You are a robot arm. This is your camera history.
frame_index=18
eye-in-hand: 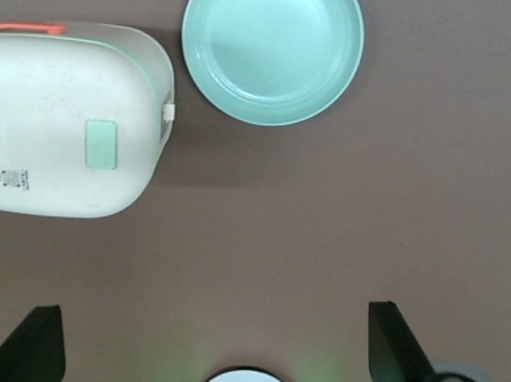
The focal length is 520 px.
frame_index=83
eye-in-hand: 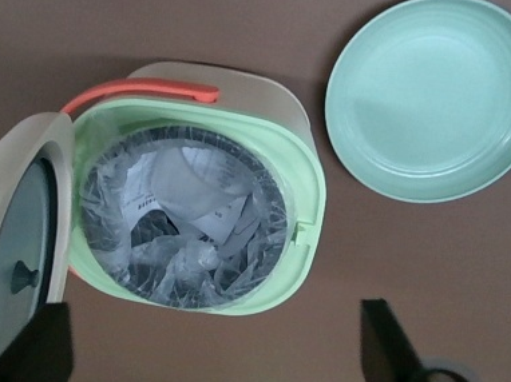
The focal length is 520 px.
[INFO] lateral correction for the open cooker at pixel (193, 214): left
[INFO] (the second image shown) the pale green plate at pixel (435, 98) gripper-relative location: 7.1 inches to the right, 1.3 inches up, 13.4 inches forward
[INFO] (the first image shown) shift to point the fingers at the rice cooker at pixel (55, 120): 6.2 inches to the left, 0.7 inches up
